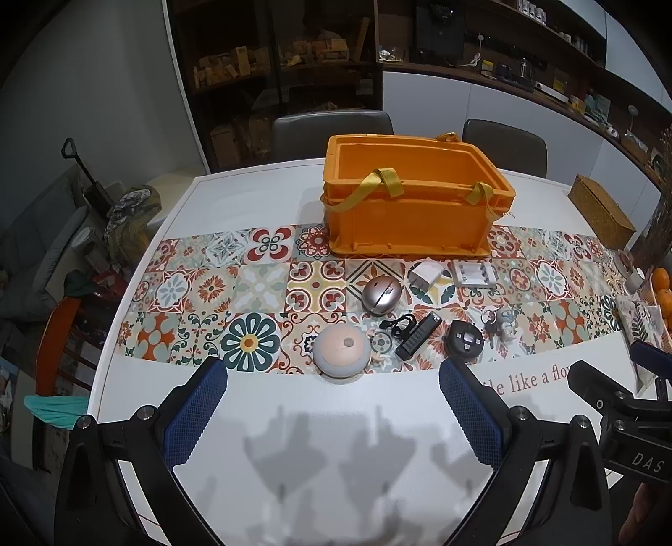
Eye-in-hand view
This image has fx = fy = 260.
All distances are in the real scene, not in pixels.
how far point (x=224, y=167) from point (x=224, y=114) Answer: approximately 32.0 cm
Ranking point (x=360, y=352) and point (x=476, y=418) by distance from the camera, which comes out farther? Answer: point (x=360, y=352)
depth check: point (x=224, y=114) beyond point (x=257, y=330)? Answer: yes
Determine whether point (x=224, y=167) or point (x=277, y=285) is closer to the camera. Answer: point (x=277, y=285)
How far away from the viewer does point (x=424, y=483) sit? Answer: approximately 22.1 cm
